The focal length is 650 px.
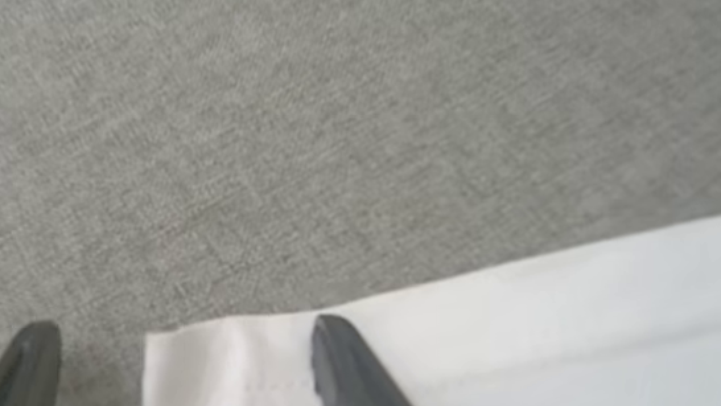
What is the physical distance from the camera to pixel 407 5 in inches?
5.30

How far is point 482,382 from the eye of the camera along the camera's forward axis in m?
0.102

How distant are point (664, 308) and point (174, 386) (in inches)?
2.96

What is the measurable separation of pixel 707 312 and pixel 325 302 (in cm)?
5.6

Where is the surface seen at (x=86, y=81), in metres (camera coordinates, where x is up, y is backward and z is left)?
(0.025, -0.123, 0.053)

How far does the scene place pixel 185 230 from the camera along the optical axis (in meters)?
0.110

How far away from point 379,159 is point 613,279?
1.60 inches

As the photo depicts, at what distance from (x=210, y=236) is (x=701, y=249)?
0.252 feet

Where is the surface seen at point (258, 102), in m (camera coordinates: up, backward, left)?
(0.019, -0.123, 0.019)

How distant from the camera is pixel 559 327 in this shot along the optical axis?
107mm

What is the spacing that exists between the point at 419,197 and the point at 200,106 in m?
0.043

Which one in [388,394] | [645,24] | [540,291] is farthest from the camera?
[645,24]

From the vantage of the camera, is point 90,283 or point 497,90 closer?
point 90,283

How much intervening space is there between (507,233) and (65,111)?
0.273ft

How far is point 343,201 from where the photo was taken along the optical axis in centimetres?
11.5

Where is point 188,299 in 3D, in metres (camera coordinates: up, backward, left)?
(-0.016, -0.105, 0.028)

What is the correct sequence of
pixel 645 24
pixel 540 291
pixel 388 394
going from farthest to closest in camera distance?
pixel 645 24, pixel 540 291, pixel 388 394

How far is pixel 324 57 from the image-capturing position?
128 millimetres

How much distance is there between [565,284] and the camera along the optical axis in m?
0.110

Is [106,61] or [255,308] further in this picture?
[106,61]

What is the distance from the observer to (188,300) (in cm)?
10.5

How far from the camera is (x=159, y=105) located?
0.121m

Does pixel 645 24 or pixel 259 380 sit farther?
pixel 645 24
